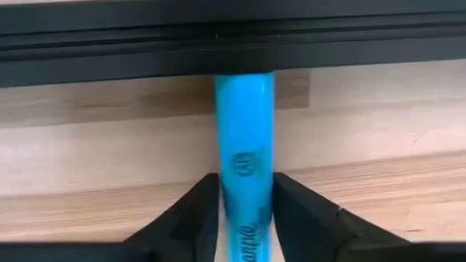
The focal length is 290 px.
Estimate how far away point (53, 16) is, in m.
0.069
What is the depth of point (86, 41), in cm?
7.2
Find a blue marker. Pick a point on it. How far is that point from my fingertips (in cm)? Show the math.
Where the fingertips would meet: at (247, 188), depth ≈ 11.0 cm
Blue marker: at (244, 117), depth ≈ 8.3 cm
Ahead = object depth − fingertip depth = 8.3 − 11.0 = -2.7 cm
Right of the fingertips ≈ -0.3 cm
Down from the fingertips ≈ -2.5 cm
Straight-line distance = √(ahead² + right² + down²) = √((-2.7)² + (-0.3)² + (-2.5)²) = 3.7 cm
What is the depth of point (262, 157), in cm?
8.7
